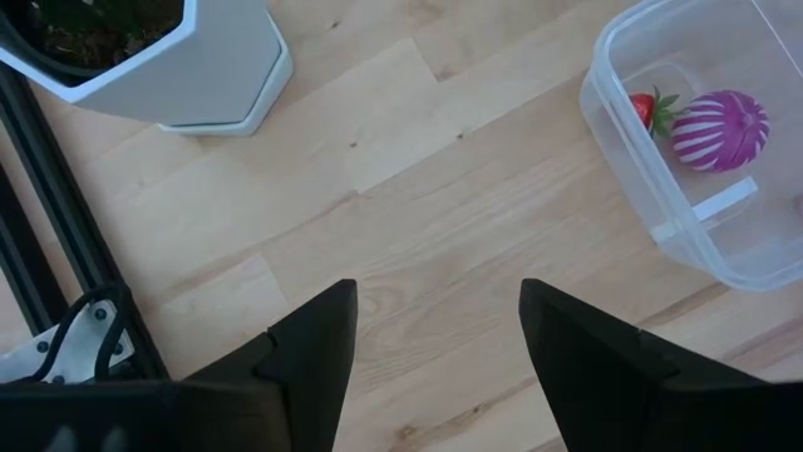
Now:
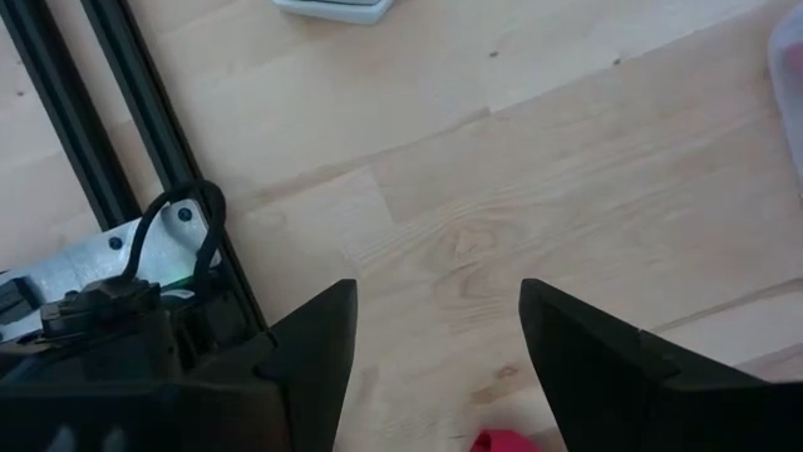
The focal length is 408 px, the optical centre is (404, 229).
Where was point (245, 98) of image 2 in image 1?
[154, 207]
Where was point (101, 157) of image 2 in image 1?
[33, 272]
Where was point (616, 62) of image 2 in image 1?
[459, 136]
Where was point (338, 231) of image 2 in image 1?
[240, 313]
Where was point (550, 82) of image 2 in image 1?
[405, 161]
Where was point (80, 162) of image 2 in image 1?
[15, 278]
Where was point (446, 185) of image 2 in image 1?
[328, 261]
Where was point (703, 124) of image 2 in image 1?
[545, 180]
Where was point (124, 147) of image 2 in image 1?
[57, 260]
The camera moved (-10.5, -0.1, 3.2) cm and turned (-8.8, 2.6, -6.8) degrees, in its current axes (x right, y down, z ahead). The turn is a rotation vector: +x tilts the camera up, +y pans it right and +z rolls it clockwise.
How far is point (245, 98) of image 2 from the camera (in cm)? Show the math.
Same point in image 1: (154, 207)
Lens distortion: small
With the camera's turn undone = (154, 207) rotated by (8.8, -2.6, 6.8) degrees = (129, 109)
Shift in x = 129 - 245 = -116 px
Pixels from centre = 129 - 404 = -275 px
Depth = (focal length · move right - pixels from centre · move ahead) / shift = (408 · (-10.5) - (-275) · 3.2) / (-116) = (-4284 - (-880)) / (-116) = -3404 / (-116) = 29.3 cm
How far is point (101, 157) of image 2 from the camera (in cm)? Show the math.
Same point in image 1: (33, 272)
Lens distortion: small
With the camera's turn undone = (33, 272) rotated by (8.8, -2.6, 6.8) degrees = (-3, 162)
Shift in x = -3 - 101 = -104 px
Pixels from centre = -3 - 404 = -407 px
Depth = (focal length · move right - pixels from centre · move ahead) / shift = (408 · (-10.5) - (-407) · 3.2) / (-104) = (-4284 - (-1302.4)) / (-104) = -2981.6 / (-104) = 28.7 cm
